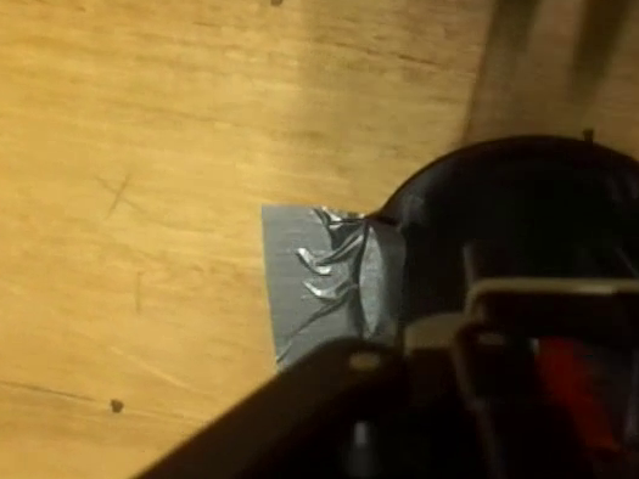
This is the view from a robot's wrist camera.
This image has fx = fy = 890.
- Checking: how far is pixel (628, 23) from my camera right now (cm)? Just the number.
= 22.5
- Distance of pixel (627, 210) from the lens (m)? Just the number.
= 0.241
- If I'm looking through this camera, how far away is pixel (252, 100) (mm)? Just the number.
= 258
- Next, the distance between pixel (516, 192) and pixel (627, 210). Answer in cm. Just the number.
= 3.2
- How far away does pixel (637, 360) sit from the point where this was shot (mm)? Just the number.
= 135
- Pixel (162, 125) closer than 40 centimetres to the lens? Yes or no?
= yes
